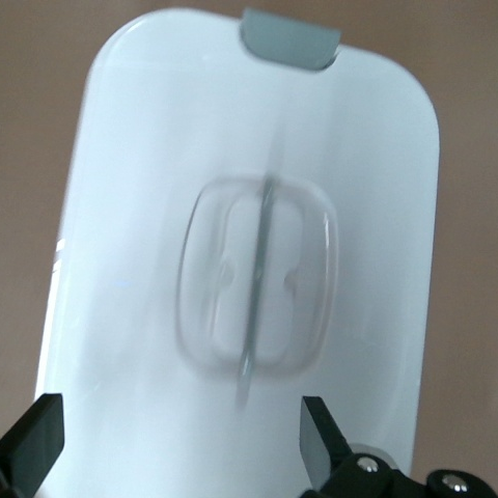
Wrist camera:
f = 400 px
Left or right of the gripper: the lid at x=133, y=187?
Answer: left
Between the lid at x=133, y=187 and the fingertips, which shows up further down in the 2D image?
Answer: the fingertips
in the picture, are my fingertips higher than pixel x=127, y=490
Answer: yes
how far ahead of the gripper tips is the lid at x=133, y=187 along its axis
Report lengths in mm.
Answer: 101 mm
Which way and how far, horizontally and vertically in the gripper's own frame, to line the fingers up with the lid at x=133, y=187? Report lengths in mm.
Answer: left by 38 mm and up by 96 mm
